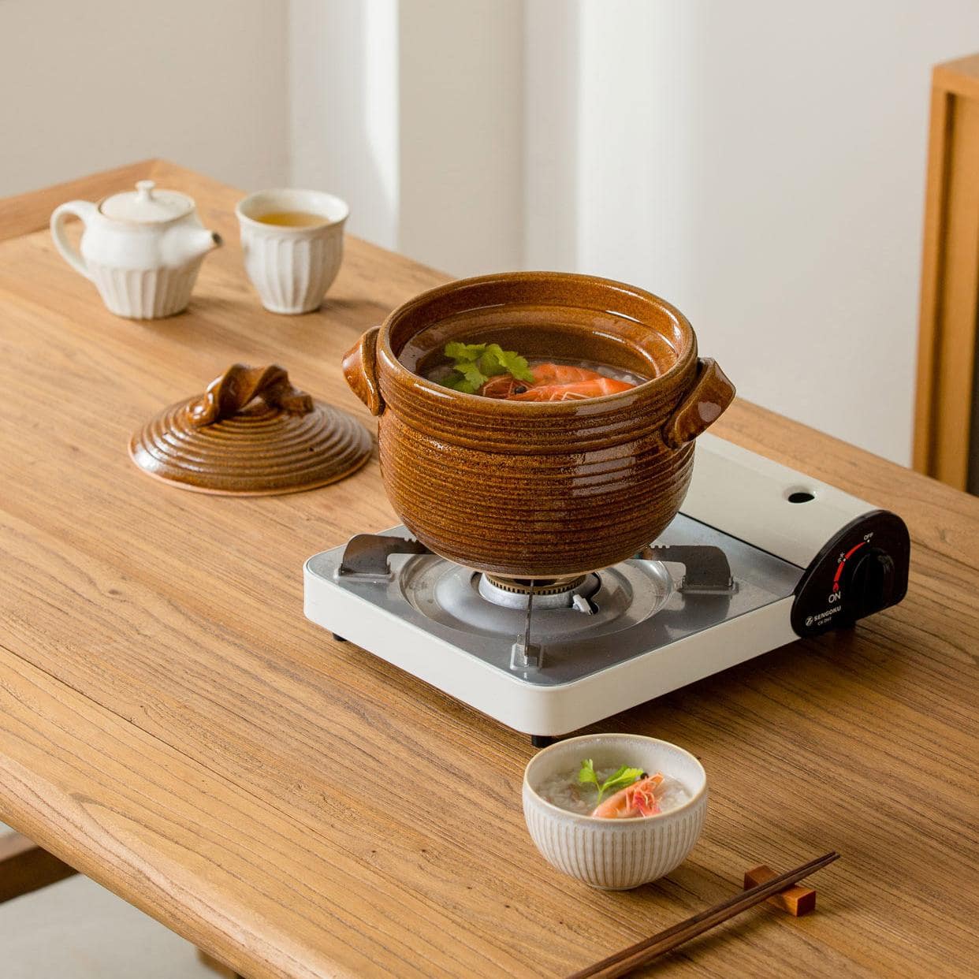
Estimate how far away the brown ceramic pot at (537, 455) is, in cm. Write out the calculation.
Endpoints: (348, 385), (734, 387)
True span ≈ 25.3 cm
Span in the image = √((734 − 348)² + (387 − 385)²) = 386 px
Focal length ≈ 3550 px
Distance = focal length × true span / span in the image = 3550 × 25.3 / 386 = 232.7 cm
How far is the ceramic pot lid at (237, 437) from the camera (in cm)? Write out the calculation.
Endpoints: (128, 446), (374, 446)
True span ≈ 18.8 cm
Span in the image = 374 − 128 = 246 px
Distance = focal length × true span / span in the image = 3550 × 18.8 / 246 = 271.3 cm
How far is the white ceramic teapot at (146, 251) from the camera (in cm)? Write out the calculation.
Endpoints: (52, 239), (222, 240)
True span ≈ 14.2 cm
Span in the image = √((222 − 52)² + (240 − 239)²) = 170 px
Distance = focal length × true span / span in the image = 3550 × 14.2 / 170 = 296.5 cm
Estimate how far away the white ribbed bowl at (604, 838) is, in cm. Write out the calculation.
Endpoints: (521, 806), (707, 806)
True span ≈ 11.5 cm
Span in the image = 707 − 521 = 186 px
Distance = focal length × true span / span in the image = 3550 × 11.5 / 186 = 219.5 cm
